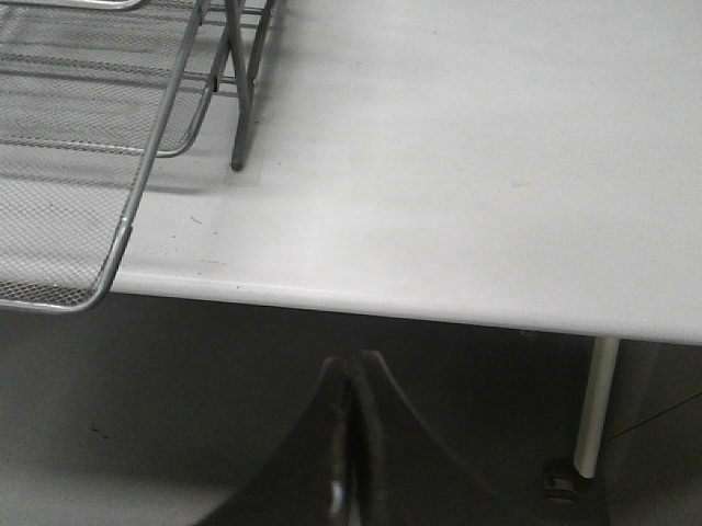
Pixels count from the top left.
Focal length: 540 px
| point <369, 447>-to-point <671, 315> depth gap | 32.5cm |
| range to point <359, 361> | 11.1cm |
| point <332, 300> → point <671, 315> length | 25.1cm |
